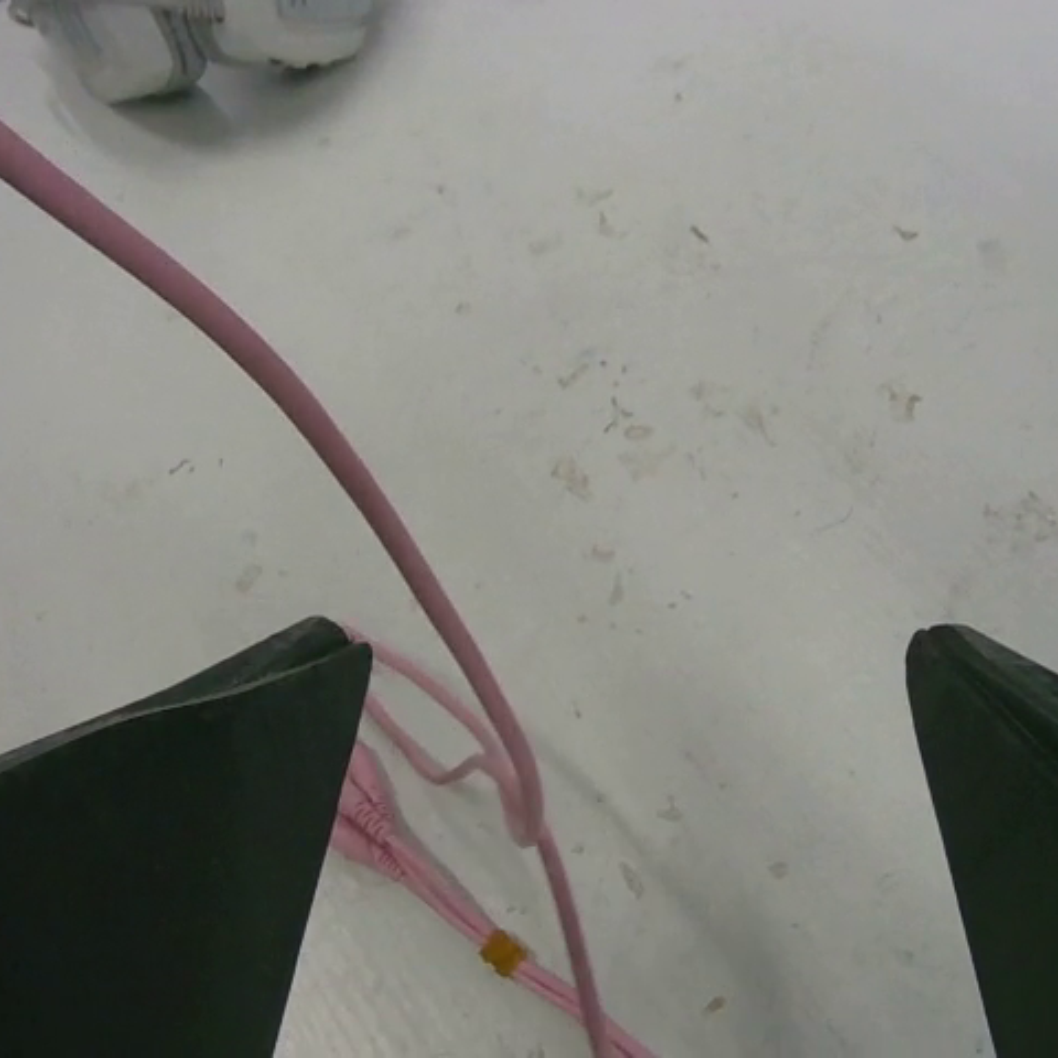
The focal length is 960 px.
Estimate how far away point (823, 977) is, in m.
0.28
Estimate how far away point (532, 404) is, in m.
0.38
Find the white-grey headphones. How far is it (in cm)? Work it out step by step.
Location: (142, 45)
Edges: (65, 51), (355, 51)
Span in pixels = 355 - 65 = 290 px
Real span ≈ 12.9 cm
Distance = focal length × real span / span in pixels = 960 × 12.9 / 290 = 42.7 cm
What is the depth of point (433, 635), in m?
0.33
